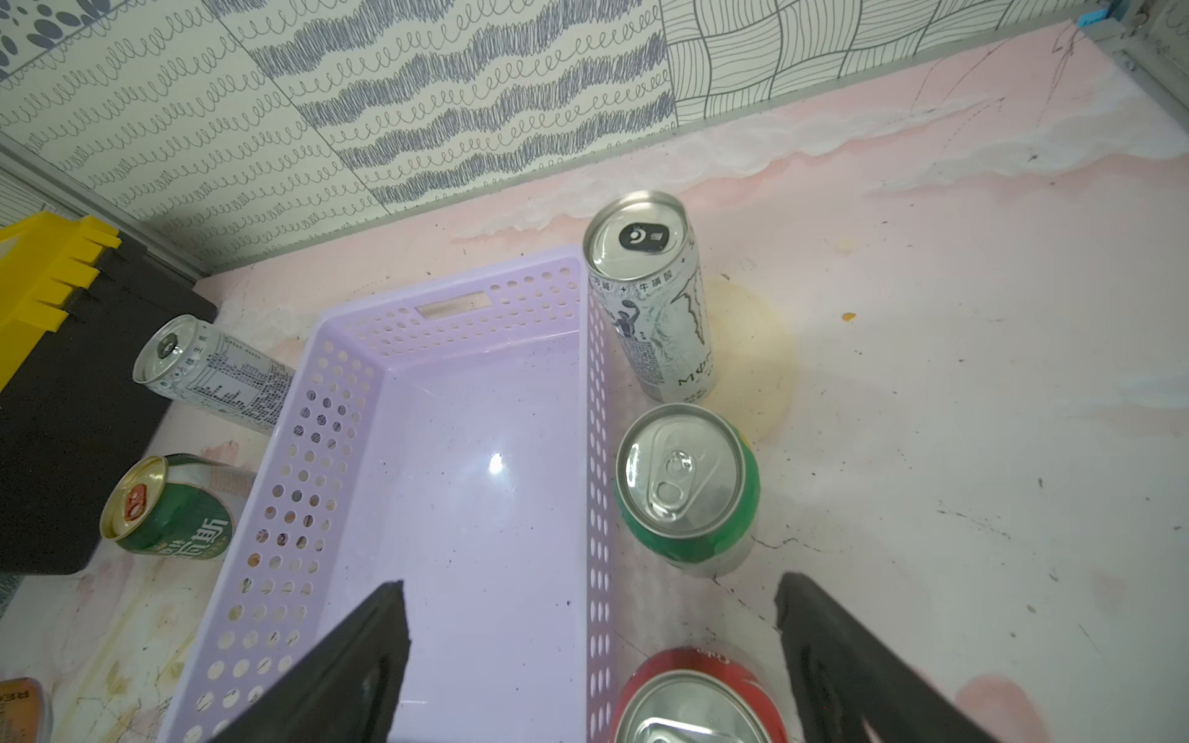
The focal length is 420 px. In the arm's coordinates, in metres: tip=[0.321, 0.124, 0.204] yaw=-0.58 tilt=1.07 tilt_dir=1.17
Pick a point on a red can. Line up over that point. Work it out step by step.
Red can: at (697, 695)
Where the gripper would land: (690, 635)
Gap right in the picture ≈ 0.013 m
Gap up in the picture ≈ -0.020 m
Picture right, in the arm's axes = (cos(yaw), sin(yaw)) = (cos(-0.58), sin(-0.58)) = (0.836, -0.548)
Picture up, in the arm's axes = (-sin(yaw), cos(yaw)) = (0.548, 0.836)
Move = gap right * picture right + gap up * picture up = 0.013 * (0.836, -0.548) + (-0.020) * (0.548, 0.836) = (0.000, -0.024) m
New position = tip + move = (0.321, 0.124) + (0.000, -0.024) = (0.321, 0.100) m
Length of the move = sqrt(0.000^2 + (-0.024)^2) = 0.024 m
Already lined up (within 0.02 m)? 0.024 >= 0.02, so no
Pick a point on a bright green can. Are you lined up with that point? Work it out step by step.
Bright green can: at (685, 489)
Where the gripper would land: (690, 635)
Gap right in the picture ≈ 0.017 m
Gap up in the picture ≈ 0.045 m
Picture right, in the arm's axes = (cos(yaw), sin(yaw)) = (cos(-0.58), sin(-0.58)) = (0.836, -0.548)
Picture up, in the arm's axes = (-sin(yaw), cos(yaw)) = (0.548, 0.836)
Move = gap right * picture right + gap up * picture up = 0.017 * (0.836, -0.548) + 0.045 * (0.548, 0.836) = (0.039, 0.028) m
New position = tip + move = (0.321, 0.124) + (0.039, 0.028) = (0.360, 0.152) m
Length of the move = sqrt(0.039^2 + 0.028^2) = 0.048 m
Lined up (within 0.02 m)? 0.048 >= 0.02, so no
